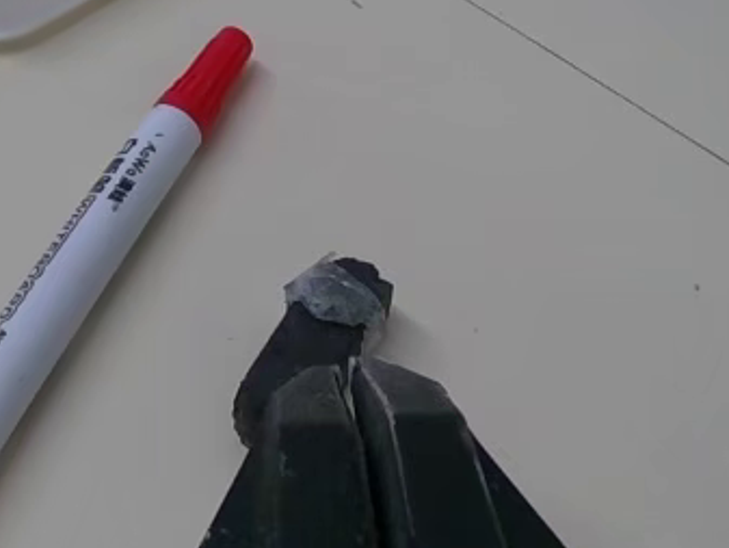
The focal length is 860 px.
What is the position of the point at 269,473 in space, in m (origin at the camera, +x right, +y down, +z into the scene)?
(-0.008, 0.017, 0.071)

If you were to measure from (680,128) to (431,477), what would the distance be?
0.198m

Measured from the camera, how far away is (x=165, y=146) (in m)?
0.180

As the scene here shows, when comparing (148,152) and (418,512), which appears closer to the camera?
(418,512)

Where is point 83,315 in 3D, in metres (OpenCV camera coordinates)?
(-0.055, 0.008, 0.161)

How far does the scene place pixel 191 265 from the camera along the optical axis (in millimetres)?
184

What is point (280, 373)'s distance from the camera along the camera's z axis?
0.150 metres

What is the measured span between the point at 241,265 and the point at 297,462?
11.8 cm

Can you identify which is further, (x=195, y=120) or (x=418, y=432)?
(x=195, y=120)

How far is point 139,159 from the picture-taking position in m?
0.176

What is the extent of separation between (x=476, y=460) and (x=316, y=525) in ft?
0.055

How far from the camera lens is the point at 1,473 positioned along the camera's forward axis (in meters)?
0.152

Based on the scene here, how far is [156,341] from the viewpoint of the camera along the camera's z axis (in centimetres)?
17.3

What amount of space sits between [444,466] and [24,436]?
0.113m

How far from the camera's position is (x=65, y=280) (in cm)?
15.8

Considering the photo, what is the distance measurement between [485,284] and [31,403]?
102mm

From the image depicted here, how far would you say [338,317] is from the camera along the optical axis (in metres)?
0.154

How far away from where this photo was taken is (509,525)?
7.0 centimetres

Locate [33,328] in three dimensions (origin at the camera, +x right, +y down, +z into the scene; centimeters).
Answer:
(-6.1, 1.0, 15.1)

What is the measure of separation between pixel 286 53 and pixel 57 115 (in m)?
0.065
